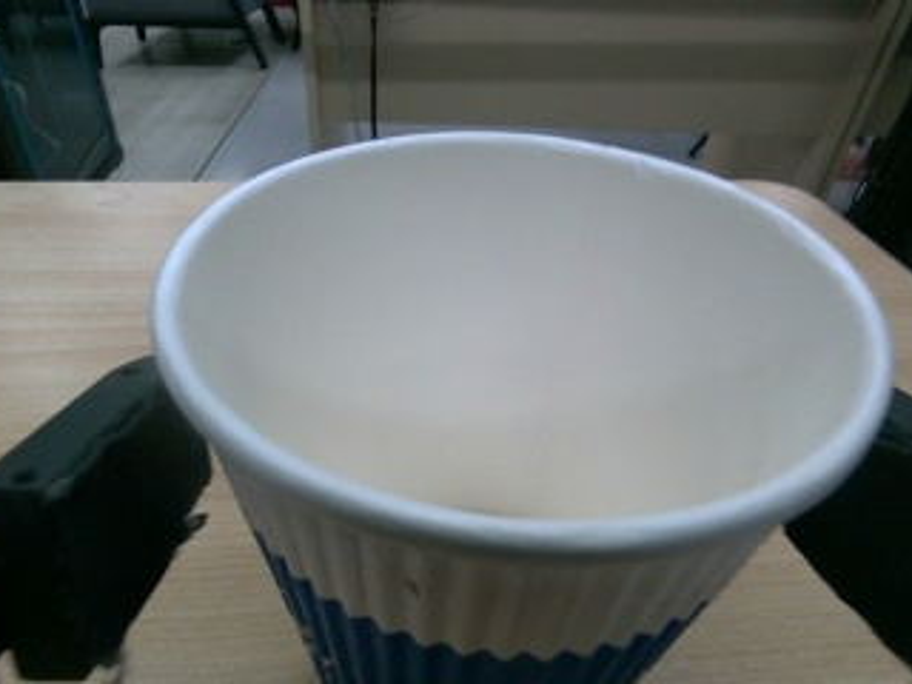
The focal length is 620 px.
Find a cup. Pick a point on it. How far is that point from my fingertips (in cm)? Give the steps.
Where the fingertips would meet: pixel (474, 377), depth ≈ 11.2 cm
Cup: pixel (522, 354), depth ≈ 10.7 cm
Ahead = object depth - fingertip depth = 10.7 - 11.2 = -0.5 cm
Right of the fingertips ≈ 0.8 cm
Down from the fingertips ≈ -0.4 cm
Distance = √(ahead² + right² + down²) = √((-0.5)² + 0.8² + (-0.4)²) = 1.0 cm
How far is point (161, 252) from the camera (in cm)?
25.1
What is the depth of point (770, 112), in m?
1.361
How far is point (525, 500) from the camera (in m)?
0.125
